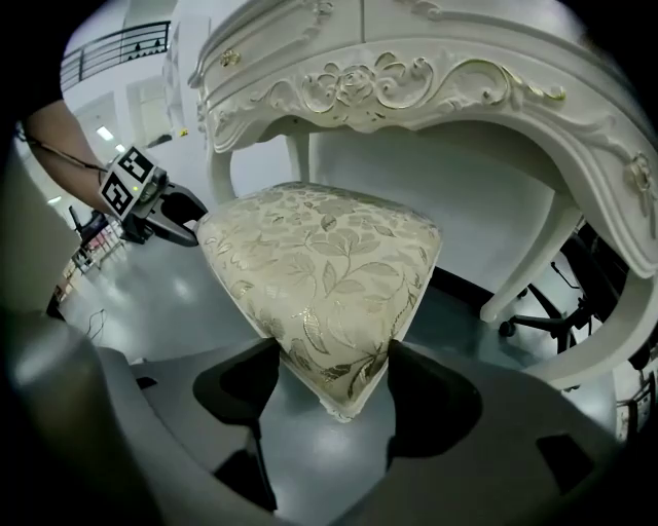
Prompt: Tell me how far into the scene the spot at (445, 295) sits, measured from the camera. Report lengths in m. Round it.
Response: Approximately 0.59 metres

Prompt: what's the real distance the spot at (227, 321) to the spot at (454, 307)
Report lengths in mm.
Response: Approximately 908 millimetres

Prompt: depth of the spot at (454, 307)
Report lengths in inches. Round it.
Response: Approximately 21 inches

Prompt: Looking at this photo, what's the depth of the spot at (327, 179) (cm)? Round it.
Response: Approximately 66 centimetres

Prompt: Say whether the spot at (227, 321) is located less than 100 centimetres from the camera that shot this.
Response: Yes

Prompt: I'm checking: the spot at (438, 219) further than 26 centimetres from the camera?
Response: Yes

